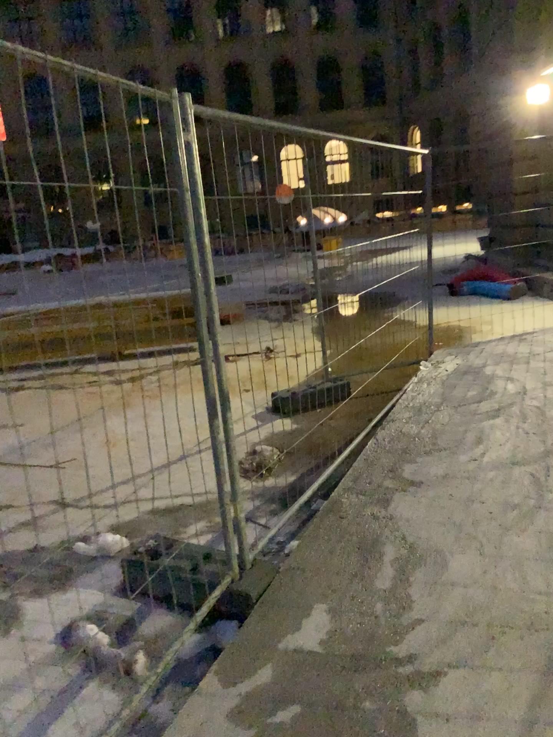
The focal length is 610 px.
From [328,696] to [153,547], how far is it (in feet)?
3.81

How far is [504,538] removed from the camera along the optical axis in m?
2.55

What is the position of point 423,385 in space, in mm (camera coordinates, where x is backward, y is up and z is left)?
(-4574, -190, -1106)

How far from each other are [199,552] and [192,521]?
1.97 ft

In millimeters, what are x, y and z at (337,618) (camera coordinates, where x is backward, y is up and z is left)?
(-2205, -931, -222)

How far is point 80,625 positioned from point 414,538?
139 centimetres

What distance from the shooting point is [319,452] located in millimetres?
3297

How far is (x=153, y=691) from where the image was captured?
199 cm

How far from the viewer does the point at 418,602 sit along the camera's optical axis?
2246 millimetres

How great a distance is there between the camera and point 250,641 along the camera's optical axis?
7.08 feet

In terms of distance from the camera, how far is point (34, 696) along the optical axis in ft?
6.77

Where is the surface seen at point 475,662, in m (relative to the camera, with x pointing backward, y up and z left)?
(-1.94, -0.95, -0.63)

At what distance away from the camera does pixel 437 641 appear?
2041 mm

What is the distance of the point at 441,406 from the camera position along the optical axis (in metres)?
4.13

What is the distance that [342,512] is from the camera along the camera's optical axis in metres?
2.94

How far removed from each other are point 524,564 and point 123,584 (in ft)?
5.38
